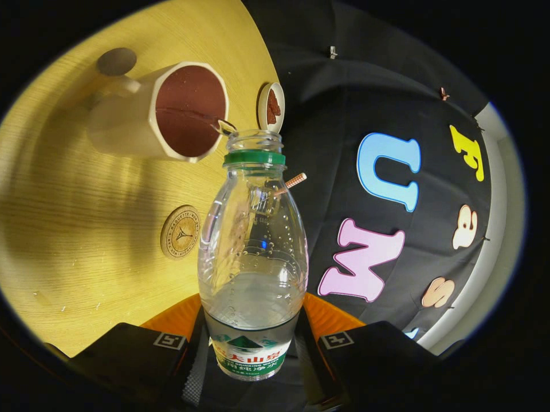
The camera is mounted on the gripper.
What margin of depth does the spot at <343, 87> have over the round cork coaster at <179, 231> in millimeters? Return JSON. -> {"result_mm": 412}
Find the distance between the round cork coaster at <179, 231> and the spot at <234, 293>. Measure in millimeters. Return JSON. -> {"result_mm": 214}
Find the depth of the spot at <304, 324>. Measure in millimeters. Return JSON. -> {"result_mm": 89}
